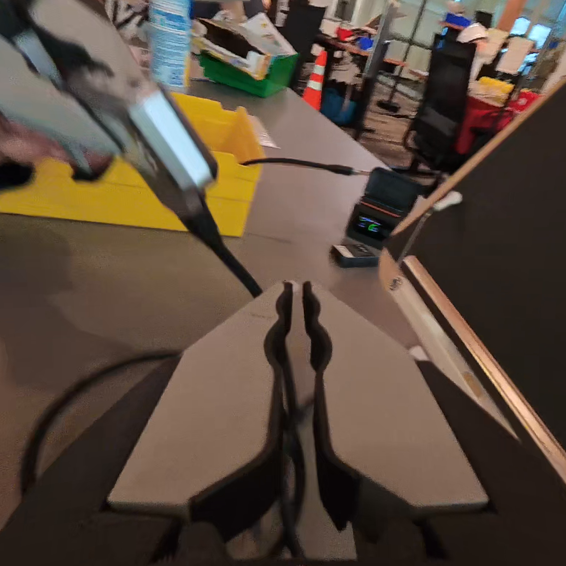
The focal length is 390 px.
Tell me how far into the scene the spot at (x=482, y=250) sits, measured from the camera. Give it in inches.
Looks like 11.1in.

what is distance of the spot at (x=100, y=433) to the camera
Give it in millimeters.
Roughly 75mm.

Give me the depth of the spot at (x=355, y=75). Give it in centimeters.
Somewhere near 469.3cm.

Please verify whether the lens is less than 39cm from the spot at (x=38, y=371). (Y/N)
Y

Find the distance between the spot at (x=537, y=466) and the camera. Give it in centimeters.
That's 6.5cm.

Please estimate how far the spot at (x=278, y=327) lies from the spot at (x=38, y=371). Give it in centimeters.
About 25.1cm.

